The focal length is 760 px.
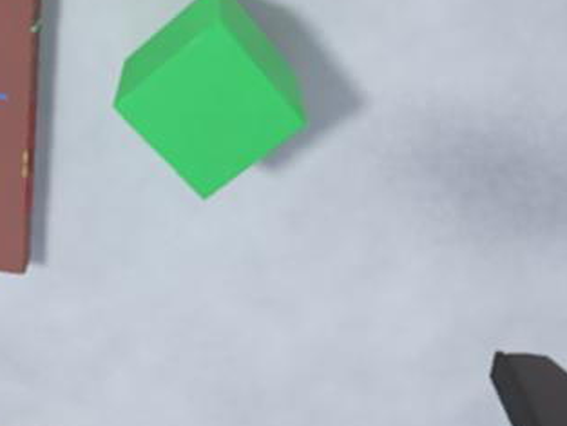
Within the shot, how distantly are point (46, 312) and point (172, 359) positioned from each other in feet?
0.220

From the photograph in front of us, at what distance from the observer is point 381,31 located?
0.297 meters

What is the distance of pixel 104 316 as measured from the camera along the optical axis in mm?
357

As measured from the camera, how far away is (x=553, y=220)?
34.9cm

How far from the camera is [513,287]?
36.8cm

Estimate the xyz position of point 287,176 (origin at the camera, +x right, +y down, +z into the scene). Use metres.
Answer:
(0.001, -0.015, 0.326)

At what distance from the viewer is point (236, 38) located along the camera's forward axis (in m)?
0.245

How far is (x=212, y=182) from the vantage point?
0.271m

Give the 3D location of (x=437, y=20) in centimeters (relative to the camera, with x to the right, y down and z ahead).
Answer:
(5.8, -7.3, 29.7)

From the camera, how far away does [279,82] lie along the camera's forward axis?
263mm

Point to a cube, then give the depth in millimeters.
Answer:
[211, 93], 253 millimeters

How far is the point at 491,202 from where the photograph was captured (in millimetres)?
342
